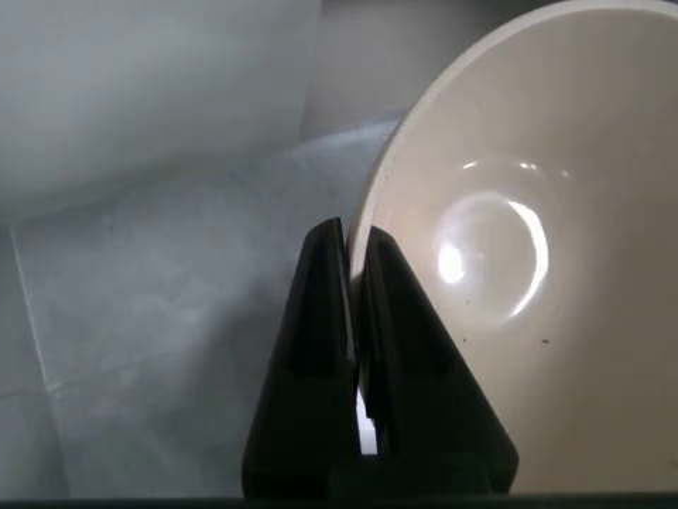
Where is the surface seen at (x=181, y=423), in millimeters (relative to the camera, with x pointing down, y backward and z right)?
(246, -653, -230)

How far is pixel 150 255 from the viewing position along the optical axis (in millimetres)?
678

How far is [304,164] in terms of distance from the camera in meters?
0.740

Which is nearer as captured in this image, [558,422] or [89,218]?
[558,422]

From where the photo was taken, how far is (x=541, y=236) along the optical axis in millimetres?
176

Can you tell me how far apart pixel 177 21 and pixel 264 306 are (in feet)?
1.499

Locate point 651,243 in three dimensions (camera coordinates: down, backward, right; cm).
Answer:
(-0.4, -16.2, 10.7)

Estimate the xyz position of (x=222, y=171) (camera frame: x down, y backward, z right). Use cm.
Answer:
(-12.9, -71.5, -18.4)

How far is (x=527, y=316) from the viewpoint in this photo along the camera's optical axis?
6.92 inches

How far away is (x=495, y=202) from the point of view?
0.568ft

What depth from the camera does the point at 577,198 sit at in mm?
170

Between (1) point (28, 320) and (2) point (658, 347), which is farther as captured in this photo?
(1) point (28, 320)

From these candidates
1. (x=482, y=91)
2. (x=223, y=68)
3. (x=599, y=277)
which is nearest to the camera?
(x=482, y=91)

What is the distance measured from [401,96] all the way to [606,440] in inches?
21.61

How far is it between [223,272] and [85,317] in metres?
0.210

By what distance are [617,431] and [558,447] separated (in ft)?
0.062

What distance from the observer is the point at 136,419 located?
643 millimetres

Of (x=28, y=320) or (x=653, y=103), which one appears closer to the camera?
(x=653, y=103)

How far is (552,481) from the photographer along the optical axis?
141 millimetres

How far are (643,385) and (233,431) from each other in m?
0.610

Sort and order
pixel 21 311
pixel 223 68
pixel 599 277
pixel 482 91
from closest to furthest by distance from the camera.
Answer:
pixel 482 91, pixel 599 277, pixel 223 68, pixel 21 311

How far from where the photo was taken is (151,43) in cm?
32.0

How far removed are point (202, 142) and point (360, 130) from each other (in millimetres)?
324
